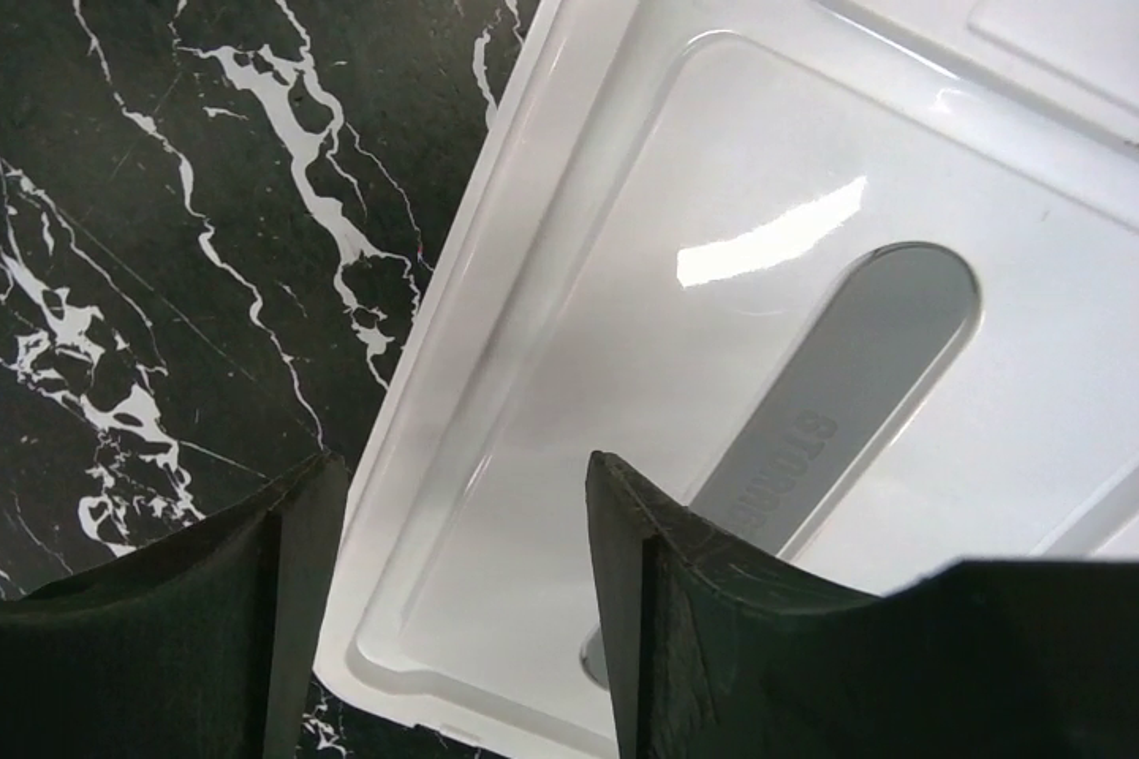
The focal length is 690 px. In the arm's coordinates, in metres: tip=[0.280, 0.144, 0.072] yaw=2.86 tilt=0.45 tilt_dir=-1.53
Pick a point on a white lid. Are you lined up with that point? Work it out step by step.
White lid: at (783, 146)
Going straight down, the gripper lands at: (493, 376)
Error right in the picture ≈ 0.067 m
Error up in the picture ≈ 0.063 m
Picture right, in the arm's axes = (cos(yaw), sin(yaw)) = (cos(2.86), sin(2.86)) = (-0.961, 0.278)
Picture up, in the arm's axes = (-sin(yaw), cos(yaw)) = (-0.278, -0.961)
Move = error right · picture right + error up · picture up = 0.067 · (-0.961, 0.278) + 0.063 · (-0.278, -0.961) = (-0.082, -0.042) m
Goal = tip + move = (0.280, 0.144) + (-0.082, -0.042) = (0.198, 0.102) m
Length of the move = √((-0.082)² + (-0.042)²) = 0.092 m
Lined up (within 0.02 m)? 0.092 ≥ 0.02, so no
